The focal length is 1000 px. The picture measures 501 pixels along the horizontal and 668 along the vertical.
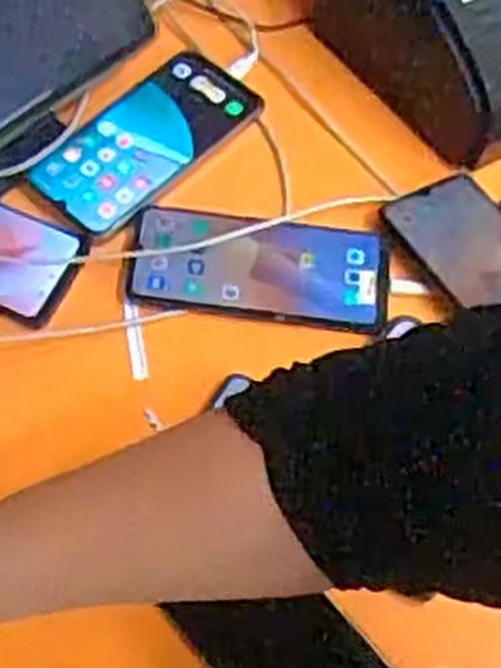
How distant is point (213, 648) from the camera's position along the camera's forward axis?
1.692 feet

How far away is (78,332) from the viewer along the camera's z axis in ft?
2.030

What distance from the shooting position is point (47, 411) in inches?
23.41

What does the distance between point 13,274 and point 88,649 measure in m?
0.250

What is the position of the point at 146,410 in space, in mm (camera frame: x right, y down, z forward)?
(-63, 47, 606)

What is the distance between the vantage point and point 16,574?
0.448m

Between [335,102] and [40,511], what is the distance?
426mm

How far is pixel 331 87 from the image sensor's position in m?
0.769

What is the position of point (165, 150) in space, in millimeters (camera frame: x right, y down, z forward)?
(-59, -124, 704)

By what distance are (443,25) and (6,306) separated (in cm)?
38.7

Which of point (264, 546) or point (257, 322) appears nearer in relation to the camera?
point (264, 546)

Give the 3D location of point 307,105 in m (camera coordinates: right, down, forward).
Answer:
(0.039, -0.161, 0.753)

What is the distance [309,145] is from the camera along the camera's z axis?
728mm

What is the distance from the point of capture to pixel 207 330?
25.06 inches

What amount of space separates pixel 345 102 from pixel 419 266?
0.158m

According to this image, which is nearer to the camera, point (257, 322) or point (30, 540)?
point (30, 540)

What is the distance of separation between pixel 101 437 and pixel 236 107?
0.267 metres

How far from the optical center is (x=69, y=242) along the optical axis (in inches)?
25.73

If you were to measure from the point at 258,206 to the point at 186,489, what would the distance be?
299mm

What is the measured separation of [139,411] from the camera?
0.611 m
